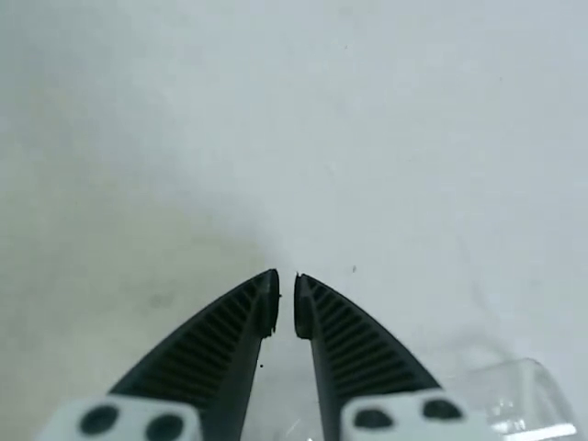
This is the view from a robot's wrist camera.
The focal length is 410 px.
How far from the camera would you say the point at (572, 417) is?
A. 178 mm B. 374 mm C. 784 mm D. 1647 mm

A. 178 mm

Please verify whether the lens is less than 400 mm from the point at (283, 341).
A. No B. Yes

B. Yes

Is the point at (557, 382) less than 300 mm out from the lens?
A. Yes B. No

A. Yes

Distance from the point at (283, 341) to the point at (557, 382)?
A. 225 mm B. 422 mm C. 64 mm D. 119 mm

D. 119 mm

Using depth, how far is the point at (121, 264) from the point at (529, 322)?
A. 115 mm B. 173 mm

B. 173 mm

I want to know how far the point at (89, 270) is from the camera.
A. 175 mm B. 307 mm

A. 175 mm

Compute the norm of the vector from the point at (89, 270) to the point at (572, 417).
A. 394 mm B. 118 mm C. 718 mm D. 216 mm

D. 216 mm

